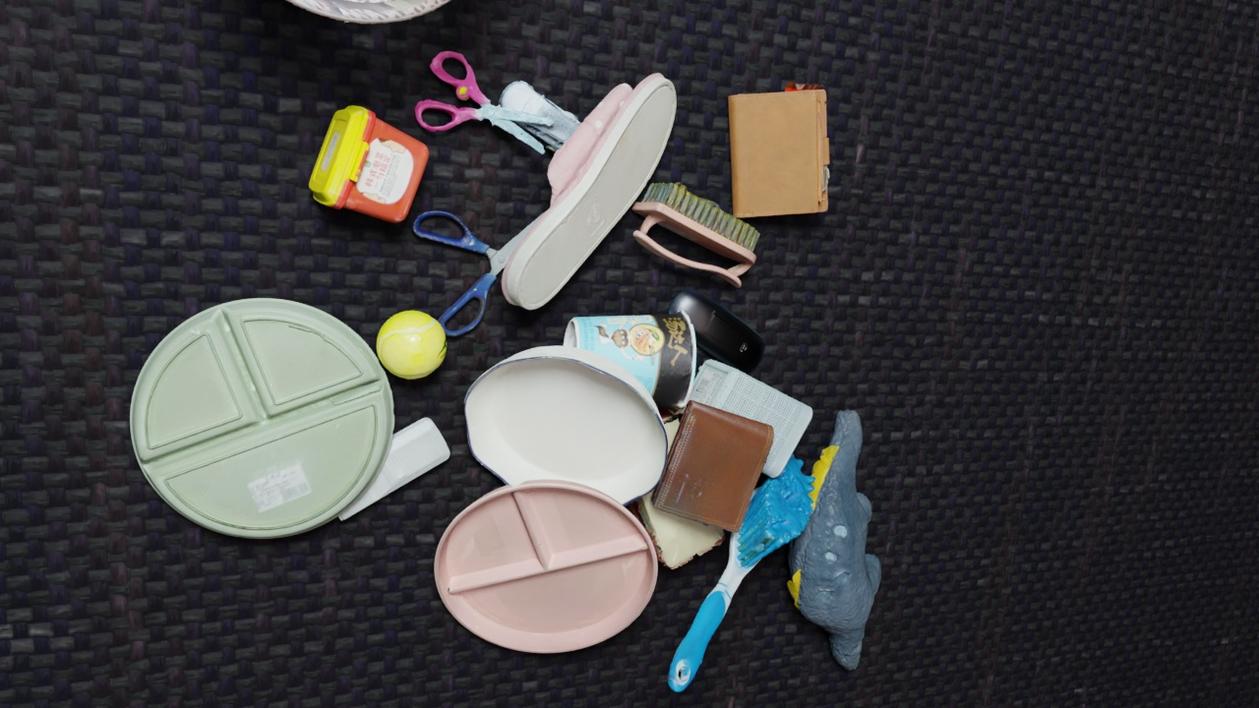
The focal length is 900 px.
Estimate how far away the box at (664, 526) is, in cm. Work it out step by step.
Edge pixels: (663, 424), (713, 548)
Physical size across the line of sight ≈ 14.7 cm
Apparent size = √((713 - 663)² + (548 - 424)²) = 134 px
Distance from the camera = focal length × physical size / apparent size = 900 × 14.7 / 134 = 98.7 cm
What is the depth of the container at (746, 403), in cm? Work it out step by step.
Edge pixels: (690, 389), (798, 444)
Physical size across the line of sight ≈ 13.5 cm
Apparent size = √((798 - 690)² + (444 - 389)²) = 121 px
Distance from the camera = focal length × physical size / apparent size = 900 × 13.5 / 121 = 100.4 cm
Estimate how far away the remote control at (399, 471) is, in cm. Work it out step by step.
Edge pixels: (338, 515), (449, 449)
Physical size across the line of sight ≈ 12.8 cm
Apparent size = √((449 - 338)² + (515 - 449)²) = 129 px
Distance from the camera = focal length × physical size / apparent size = 900 × 12.8 / 129 = 89.3 cm
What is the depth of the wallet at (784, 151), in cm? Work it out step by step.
Edge pixels: (793, 84), (792, 214)
Physical size across the line of sight ≈ 14.1 cm
Apparent size = √((793 - 792)² + (214 - 84)²) = 130 px
Distance from the camera = focal length × physical size / apparent size = 900 × 14.1 / 130 = 97.6 cm
